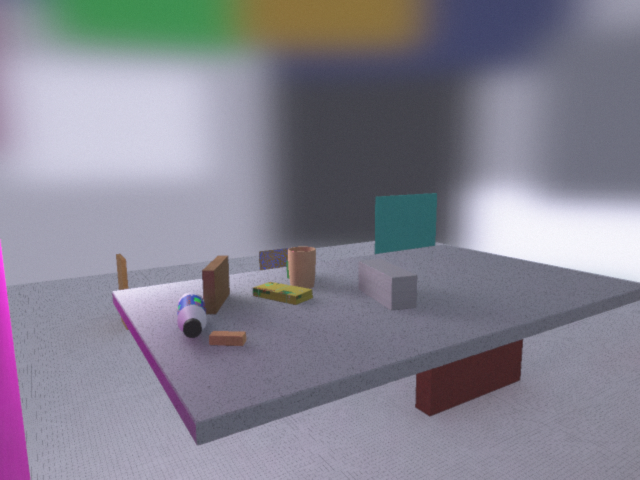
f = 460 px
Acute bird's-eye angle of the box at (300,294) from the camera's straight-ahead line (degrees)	55
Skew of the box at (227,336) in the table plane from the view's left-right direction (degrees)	5
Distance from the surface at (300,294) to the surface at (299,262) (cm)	11.2
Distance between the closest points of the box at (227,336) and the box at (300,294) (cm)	20.4
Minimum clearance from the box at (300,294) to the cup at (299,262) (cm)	3.6
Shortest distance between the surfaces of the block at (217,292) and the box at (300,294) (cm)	5.4
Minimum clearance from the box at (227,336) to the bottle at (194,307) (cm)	1.6
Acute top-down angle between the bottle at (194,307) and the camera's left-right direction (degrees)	74
